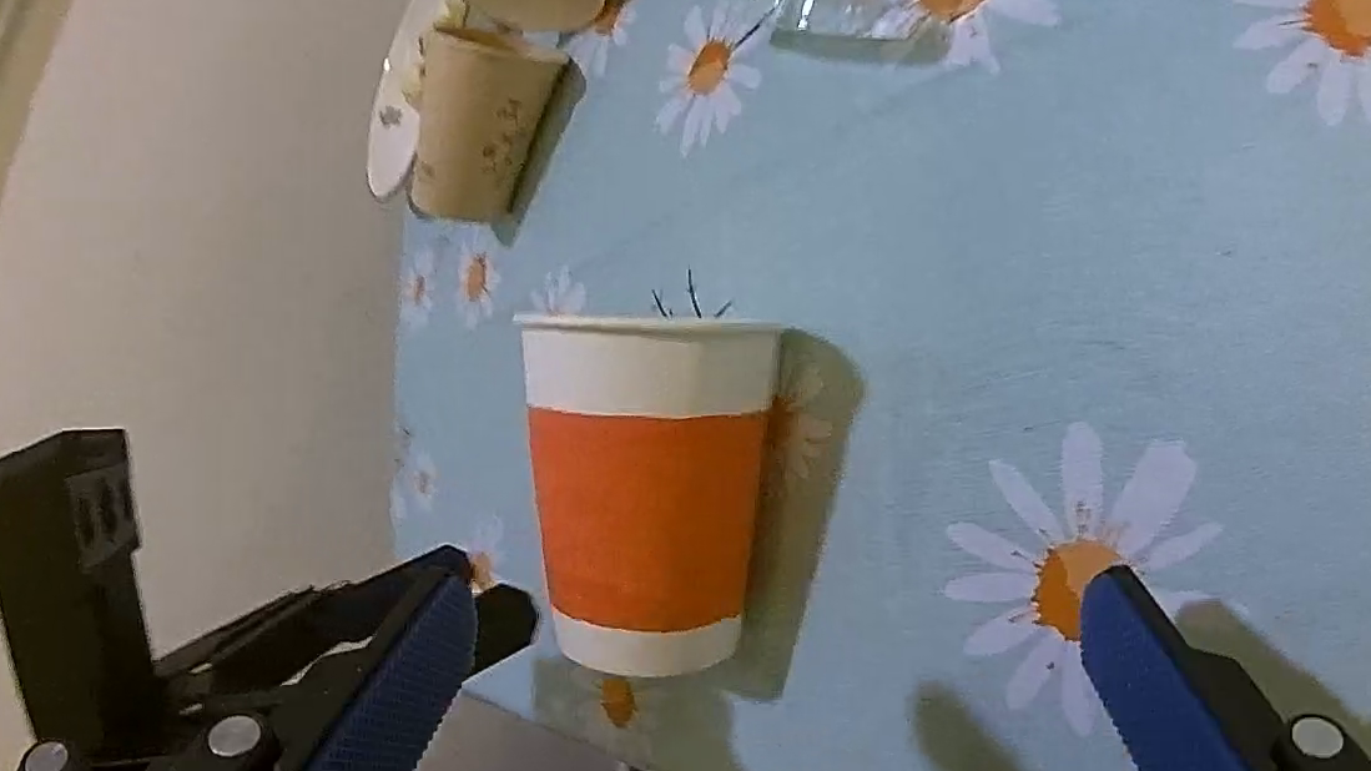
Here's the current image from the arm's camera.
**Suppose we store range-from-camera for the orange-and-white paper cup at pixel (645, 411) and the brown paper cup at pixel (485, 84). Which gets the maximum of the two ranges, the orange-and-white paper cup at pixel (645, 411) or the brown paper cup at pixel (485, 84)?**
The brown paper cup

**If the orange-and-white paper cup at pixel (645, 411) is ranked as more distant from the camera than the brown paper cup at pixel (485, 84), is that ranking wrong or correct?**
Wrong

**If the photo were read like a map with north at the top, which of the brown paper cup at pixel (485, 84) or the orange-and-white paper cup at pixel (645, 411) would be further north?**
The brown paper cup

